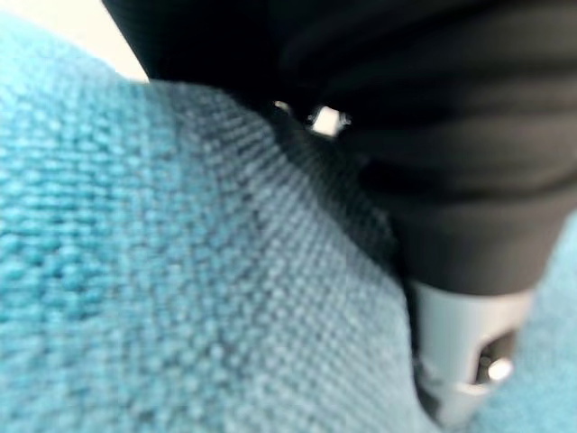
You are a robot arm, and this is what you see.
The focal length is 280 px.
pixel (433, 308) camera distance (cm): 6.9
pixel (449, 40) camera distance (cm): 4.3
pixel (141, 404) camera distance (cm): 4.4
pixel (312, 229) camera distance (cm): 6.9
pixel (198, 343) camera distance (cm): 5.0
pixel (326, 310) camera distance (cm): 6.3
